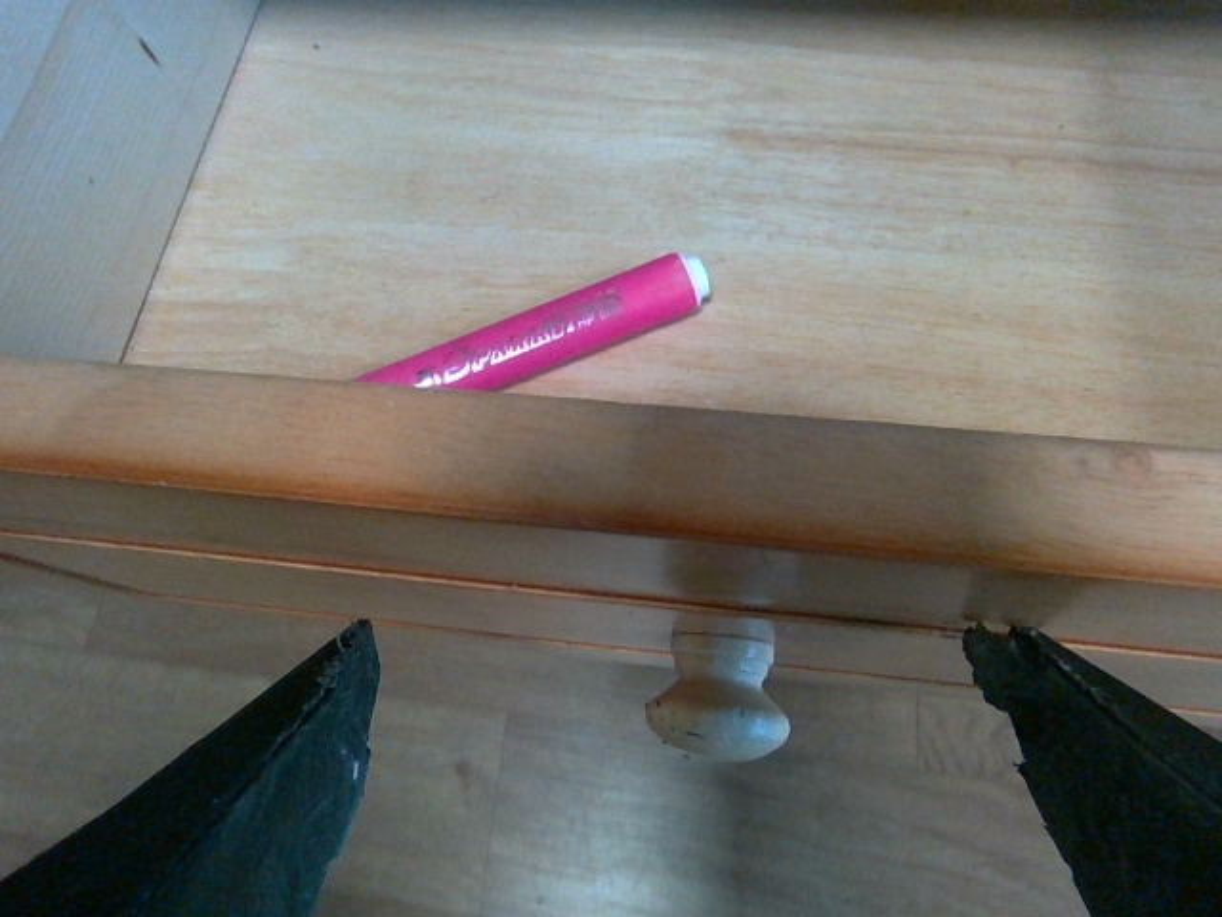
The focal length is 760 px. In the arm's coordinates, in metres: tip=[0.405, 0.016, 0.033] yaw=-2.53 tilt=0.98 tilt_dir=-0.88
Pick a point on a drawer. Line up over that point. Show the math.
Drawer: at (573, 469)
Going straight down, the gripper lands at: (671, 638)
Error right in the picture ≈ -0.009 m
Error up in the picture ≈ 0.010 m
Picture right, in the arm's axes = (cos(yaw), sin(yaw)) = (cos(-2.53), sin(-2.53)) = (-0.819, -0.574)
Picture up, in the arm's axes = (-sin(yaw), cos(yaw)) = (0.574, -0.819)
Move = error right × picture right + error up × picture up = -0.009 × (-0.819, -0.574) + 0.010 × (0.574, -0.819) = (0.013, -0.003) m
New position = tip + move = (0.405, 0.016) + (0.013, -0.003) = (0.418, 0.013) m
Distance to move = √(0.013² + (-0.003)²) = 0.013 m
Lined up before the move (within 0.02 m)? 0.013 < 0.02, so yes
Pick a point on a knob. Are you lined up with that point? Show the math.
Knob: at (716, 700)
Going straight down, the gripper lands at: (671, 638)
Error right in the picture ≈ 0.007 m
Error up in the picture ≈ -0.005 m
Picture right, in the arm's axes = (cos(yaw), sin(yaw)) = (cos(-2.53), sin(-2.53)) = (-0.819, -0.574)
Picture up, in the arm's axes = (-sin(yaw), cos(yaw)) = (0.574, -0.819)
Move = error right × picture right + error up × picture up = 0.007 × (-0.819, -0.574) + (-0.005) × (0.574, -0.819) = (-0.009, 0.000) m
New position = tip + move = (0.405, 0.016) + (-0.009, 0.000) = (0.396, 0.016) m
Distance to move = √((-0.009)² + 0.000²) = 0.009 m
Lined up (within 0.02 m)? 0.009 < 0.02, so yes
